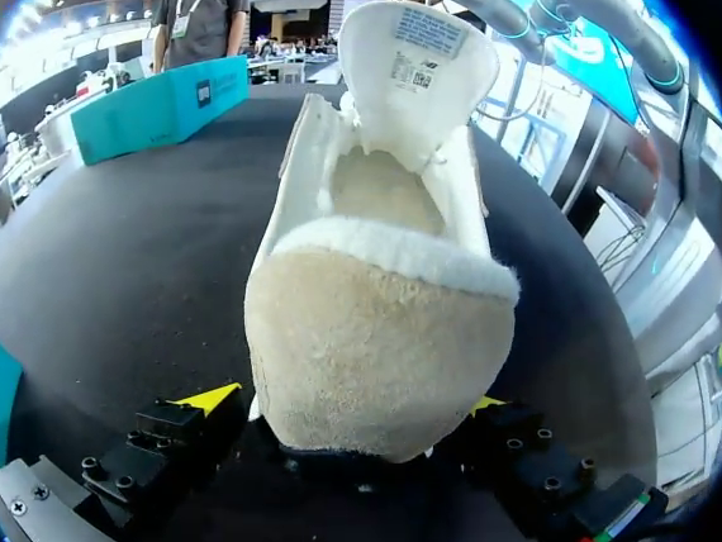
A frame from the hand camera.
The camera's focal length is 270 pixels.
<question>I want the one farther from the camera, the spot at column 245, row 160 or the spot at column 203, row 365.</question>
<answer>The spot at column 245, row 160.</answer>
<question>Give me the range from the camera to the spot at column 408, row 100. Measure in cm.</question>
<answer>Approx. 13.7 centimeters.</answer>
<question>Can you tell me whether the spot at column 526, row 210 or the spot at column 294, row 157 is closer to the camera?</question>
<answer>The spot at column 294, row 157.</answer>
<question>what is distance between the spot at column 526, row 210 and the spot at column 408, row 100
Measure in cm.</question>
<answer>Approx. 26.7 centimeters.</answer>
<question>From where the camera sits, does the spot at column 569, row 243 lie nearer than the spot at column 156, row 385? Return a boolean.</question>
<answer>False</answer>
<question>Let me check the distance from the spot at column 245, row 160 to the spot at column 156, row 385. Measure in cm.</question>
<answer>Approx. 28.4 centimeters.</answer>
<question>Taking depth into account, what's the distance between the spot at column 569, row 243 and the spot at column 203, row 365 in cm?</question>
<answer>Approx. 41.9 centimeters.</answer>
